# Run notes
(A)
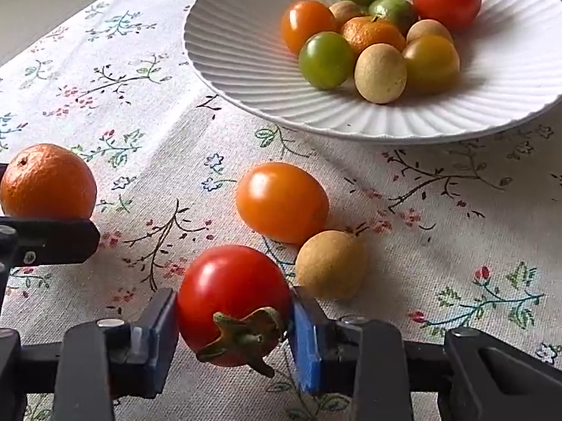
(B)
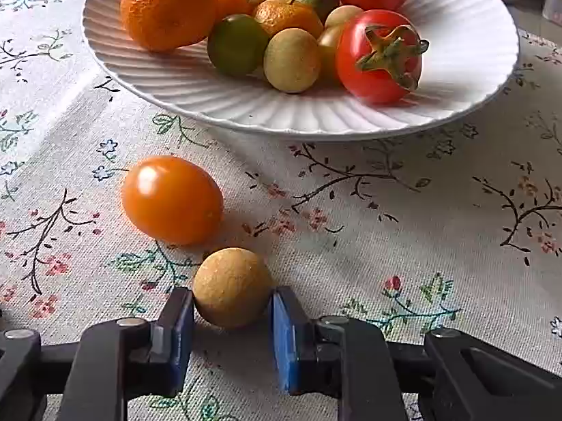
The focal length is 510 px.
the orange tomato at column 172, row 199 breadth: 4 centimeters
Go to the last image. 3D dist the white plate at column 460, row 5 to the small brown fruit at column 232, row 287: 20 centimeters
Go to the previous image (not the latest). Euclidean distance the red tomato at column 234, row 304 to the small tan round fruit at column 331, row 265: 5 centimeters
